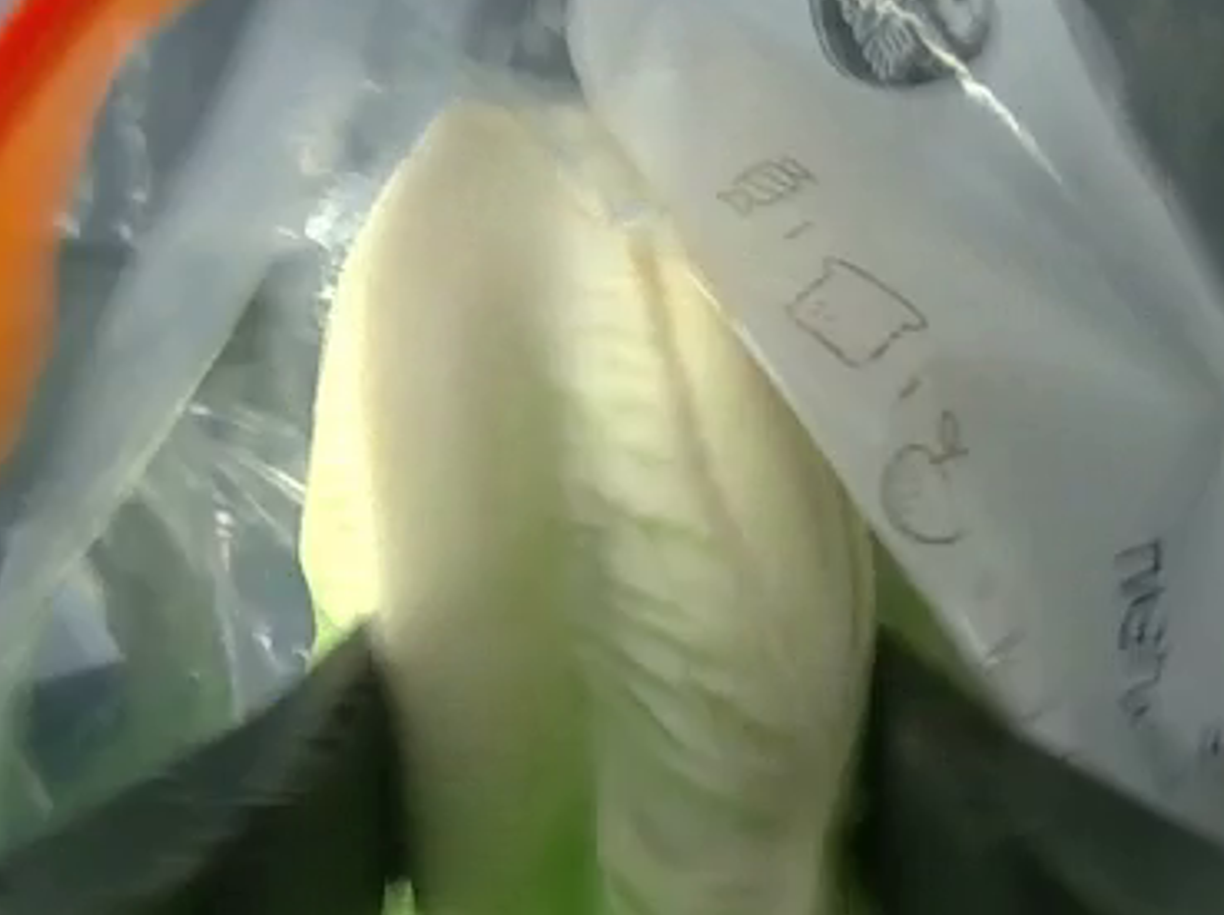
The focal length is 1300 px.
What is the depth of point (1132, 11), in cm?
18.9
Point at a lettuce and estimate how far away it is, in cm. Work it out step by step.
Location: (575, 502)
Opposite edges: (390, 689), (871, 674)
Size in the image = sqrt((871 - 390)**2 + (689 - 674)**2) = 481 px
True size ~ 4.7 cm
Distance from the camera = focal length * true size / size in the image = 1300 * 4.7 / 481 = 12.7 cm
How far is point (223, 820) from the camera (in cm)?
8.8
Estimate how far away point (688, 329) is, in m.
0.130
